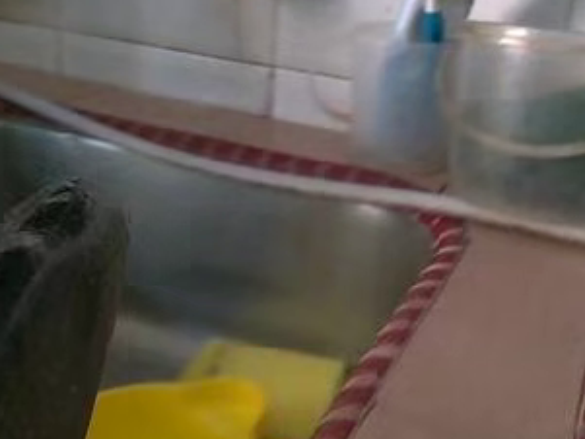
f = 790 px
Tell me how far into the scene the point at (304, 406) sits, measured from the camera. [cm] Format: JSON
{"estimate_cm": 45.7}
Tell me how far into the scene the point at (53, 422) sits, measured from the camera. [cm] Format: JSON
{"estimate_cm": 7.6}
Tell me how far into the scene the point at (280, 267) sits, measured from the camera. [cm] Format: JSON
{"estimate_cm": 48.0}
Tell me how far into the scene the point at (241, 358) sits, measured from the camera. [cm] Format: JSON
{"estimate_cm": 49.7}
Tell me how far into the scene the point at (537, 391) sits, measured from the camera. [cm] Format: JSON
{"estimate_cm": 27.2}
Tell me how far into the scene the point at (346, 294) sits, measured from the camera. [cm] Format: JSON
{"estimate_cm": 46.3}
